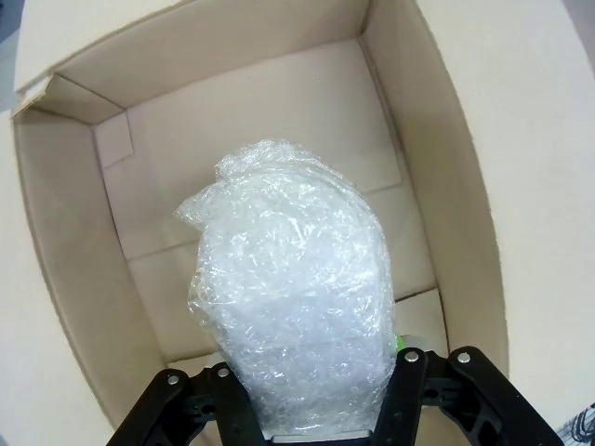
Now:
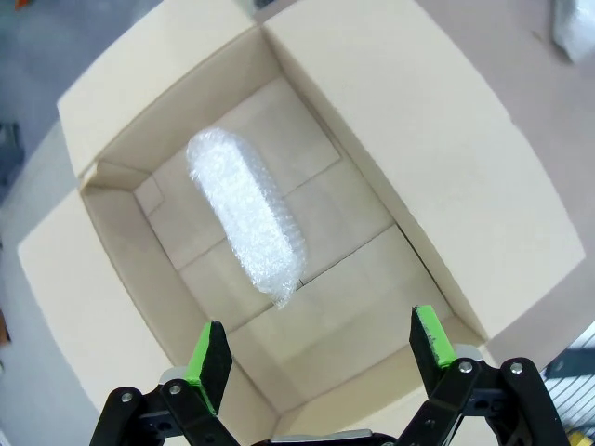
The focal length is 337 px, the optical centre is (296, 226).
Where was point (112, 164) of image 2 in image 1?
[72, 84]
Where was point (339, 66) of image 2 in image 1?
[491, 74]
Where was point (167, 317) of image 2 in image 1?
[102, 337]
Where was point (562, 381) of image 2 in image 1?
out of view
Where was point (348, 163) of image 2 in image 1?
[408, 191]
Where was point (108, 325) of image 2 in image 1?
[17, 332]
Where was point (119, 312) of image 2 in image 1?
[34, 322]
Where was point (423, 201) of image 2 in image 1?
[523, 305]
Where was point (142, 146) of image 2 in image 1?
[127, 68]
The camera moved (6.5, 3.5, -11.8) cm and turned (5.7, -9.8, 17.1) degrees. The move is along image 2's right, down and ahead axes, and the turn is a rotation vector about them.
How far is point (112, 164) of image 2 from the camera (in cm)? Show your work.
In image 1: (72, 84)
Lens distortion: too large to triangulate
Depth by eye: about 32.3 cm
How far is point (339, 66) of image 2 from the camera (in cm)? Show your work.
In image 1: (491, 74)
Lens distortion: too large to triangulate
Depth by eye: about 25.3 cm
